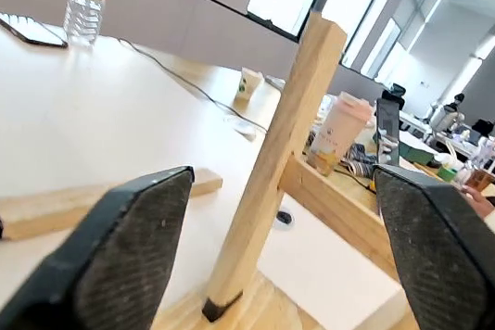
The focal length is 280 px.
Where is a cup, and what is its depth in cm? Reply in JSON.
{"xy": [341, 133], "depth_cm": 58.4}
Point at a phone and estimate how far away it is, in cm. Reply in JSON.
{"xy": [31, 27], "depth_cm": 59.1}
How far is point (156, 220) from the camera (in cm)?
7.5
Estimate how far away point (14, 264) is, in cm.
20.8
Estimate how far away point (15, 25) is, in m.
0.568
